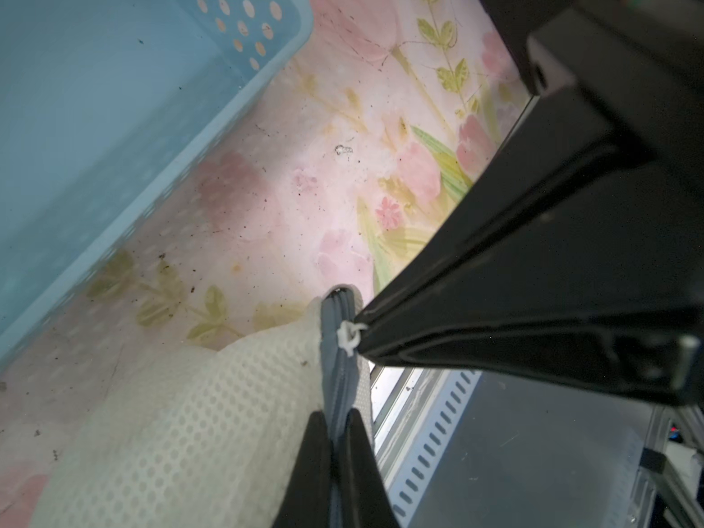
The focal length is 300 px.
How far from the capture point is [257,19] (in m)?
0.183

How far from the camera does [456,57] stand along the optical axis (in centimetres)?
34.6

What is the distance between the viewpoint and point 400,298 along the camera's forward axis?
0.284ft

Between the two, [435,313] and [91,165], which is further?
[91,165]

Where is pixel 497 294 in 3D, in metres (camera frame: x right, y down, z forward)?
(0.029, 0.006, 0.063)

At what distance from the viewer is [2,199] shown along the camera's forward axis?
15.6cm

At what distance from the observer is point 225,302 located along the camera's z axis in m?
0.218

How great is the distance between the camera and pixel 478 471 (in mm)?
341

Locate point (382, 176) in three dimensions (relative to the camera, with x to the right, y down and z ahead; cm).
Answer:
(2.8, -7.8, 29.1)

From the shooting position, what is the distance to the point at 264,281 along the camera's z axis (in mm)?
232

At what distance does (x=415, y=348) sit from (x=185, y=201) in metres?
0.189

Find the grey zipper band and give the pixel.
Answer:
(339,368)

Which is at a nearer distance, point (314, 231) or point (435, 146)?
point (314, 231)

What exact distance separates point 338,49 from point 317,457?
0.298 m

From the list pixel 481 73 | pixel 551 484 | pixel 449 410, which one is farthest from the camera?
pixel 551 484

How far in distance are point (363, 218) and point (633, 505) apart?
62.5 cm

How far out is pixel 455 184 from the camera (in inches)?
13.41
